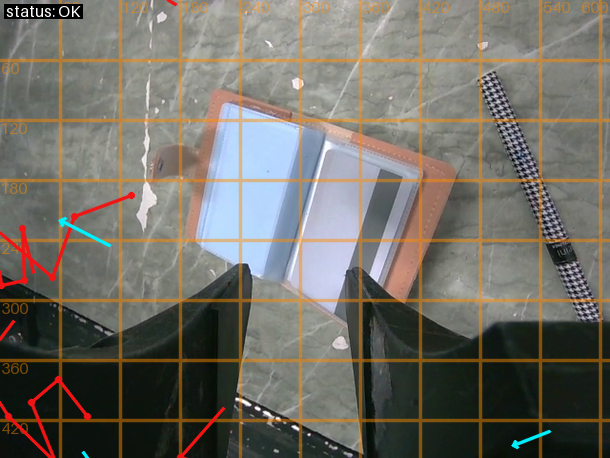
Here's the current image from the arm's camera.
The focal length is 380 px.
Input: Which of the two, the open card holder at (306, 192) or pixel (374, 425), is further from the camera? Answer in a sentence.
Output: Of the pair the open card holder at (306, 192) and pixel (374, 425), the one farther out is the open card holder at (306, 192).
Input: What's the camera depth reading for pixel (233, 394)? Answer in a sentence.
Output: The z-distance from the camera to pixel (233, 394) is 12.3 cm.
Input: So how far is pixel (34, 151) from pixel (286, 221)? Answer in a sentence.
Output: The distance from pixel (34, 151) to pixel (286, 221) is 26.2 cm.
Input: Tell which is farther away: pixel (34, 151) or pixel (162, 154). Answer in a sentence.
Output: Of pixel (34, 151) and pixel (162, 154), the more remote from the camera is pixel (34, 151).
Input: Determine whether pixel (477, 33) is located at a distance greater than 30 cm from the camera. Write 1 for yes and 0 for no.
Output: 0
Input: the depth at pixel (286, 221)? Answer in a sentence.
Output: Seen from the camera, pixel (286, 221) lies at a depth of 22.2 cm.
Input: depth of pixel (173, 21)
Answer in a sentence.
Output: The camera is separated from pixel (173, 21) by 24.3 cm.
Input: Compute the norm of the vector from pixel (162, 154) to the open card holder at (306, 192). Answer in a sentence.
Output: Measured point to point, pixel (162, 154) and the open card holder at (306, 192) are 8.9 cm apart.
